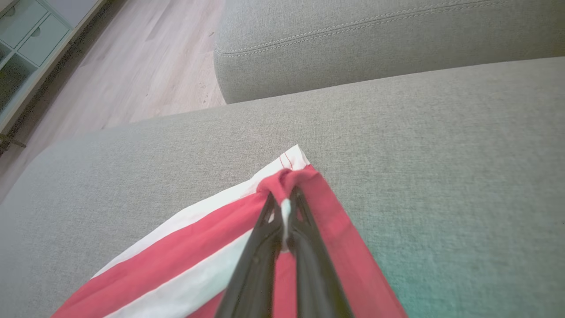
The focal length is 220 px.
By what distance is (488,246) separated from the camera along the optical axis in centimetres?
10.2

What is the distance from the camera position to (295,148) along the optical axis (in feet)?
0.558

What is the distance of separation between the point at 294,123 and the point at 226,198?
84 millimetres

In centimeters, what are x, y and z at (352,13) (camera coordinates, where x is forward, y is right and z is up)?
(27.3, 9.0, 21.0)

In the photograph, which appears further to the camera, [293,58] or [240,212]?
[293,58]

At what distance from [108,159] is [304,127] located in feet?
0.858

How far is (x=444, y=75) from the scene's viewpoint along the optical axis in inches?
6.35

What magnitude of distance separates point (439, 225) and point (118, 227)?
25.7 centimetres

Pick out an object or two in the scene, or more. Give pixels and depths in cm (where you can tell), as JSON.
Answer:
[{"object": "pale cabinet", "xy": [31, 31]}, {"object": "garment", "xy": [212, 252], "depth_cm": 13.1}]

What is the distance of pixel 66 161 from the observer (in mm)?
328

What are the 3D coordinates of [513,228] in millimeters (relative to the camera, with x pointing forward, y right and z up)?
(102, 114, -26)

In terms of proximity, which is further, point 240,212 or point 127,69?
point 127,69

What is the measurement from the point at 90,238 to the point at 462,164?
0.321 metres

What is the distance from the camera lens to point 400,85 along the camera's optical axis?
16.9 cm

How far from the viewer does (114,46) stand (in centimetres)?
169.6

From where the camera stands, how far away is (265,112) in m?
0.207

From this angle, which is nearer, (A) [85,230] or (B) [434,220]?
(B) [434,220]

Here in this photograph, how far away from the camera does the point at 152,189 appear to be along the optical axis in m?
0.211
